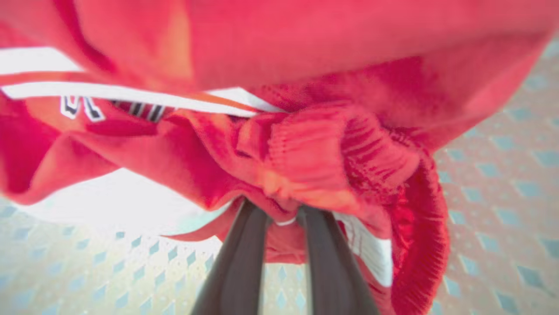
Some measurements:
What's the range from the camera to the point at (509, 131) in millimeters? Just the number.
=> 91
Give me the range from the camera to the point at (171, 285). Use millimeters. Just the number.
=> 129
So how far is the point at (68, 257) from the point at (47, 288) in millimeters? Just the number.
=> 15
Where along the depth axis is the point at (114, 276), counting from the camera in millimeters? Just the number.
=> 115
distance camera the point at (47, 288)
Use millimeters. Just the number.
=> 90
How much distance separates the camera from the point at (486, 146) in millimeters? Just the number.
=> 100
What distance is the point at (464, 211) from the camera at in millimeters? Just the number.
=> 103
